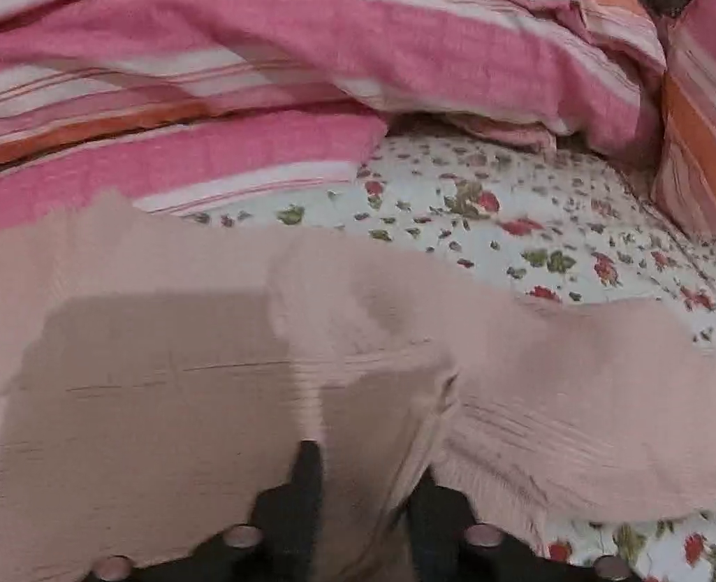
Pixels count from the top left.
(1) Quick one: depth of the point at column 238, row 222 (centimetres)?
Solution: 23.0 cm
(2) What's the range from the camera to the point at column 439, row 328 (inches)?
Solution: 6.8 in
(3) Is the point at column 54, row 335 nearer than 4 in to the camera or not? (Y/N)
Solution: N
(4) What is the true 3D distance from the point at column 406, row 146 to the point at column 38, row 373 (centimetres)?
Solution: 29.2 cm
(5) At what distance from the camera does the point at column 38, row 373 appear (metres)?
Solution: 0.141 m
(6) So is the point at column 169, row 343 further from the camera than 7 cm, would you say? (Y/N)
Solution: Y
